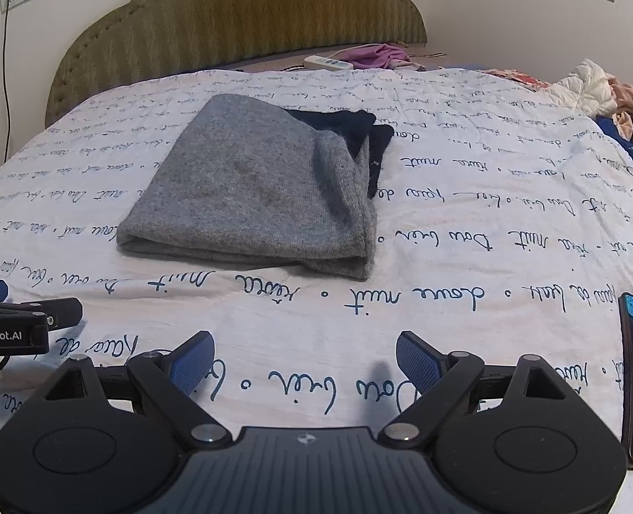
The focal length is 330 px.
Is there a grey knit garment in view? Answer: yes
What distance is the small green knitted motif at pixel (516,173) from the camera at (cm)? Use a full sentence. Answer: I don't see any small green knitted motif in this image.
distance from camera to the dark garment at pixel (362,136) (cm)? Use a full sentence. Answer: From the lens, the dark garment at pixel (362,136) is about 30.6 cm away.
